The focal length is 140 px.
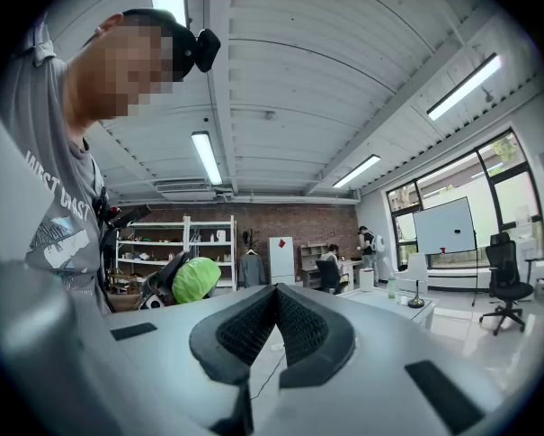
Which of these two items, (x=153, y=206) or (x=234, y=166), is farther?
(x=153, y=206)

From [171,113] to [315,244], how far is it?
3.937 metres

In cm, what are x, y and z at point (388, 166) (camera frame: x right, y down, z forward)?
(272.3, -121.8, 245.6)

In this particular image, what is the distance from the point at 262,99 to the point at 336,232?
3810 mm

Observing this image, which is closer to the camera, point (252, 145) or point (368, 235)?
point (252, 145)

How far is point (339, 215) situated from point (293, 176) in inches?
82.92

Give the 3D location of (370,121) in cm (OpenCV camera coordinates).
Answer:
(135.4, -135.4, 139.5)

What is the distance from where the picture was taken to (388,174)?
2.753 meters

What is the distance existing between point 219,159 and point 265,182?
52.19 inches

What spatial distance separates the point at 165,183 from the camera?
246.8 cm

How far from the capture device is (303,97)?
1213 mm

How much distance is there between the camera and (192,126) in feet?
4.884

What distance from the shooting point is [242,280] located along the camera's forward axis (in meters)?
2.623

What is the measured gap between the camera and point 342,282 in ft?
8.158

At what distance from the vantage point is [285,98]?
1.234 meters

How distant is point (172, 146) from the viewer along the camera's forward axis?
5.765ft

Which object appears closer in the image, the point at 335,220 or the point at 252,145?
the point at 252,145
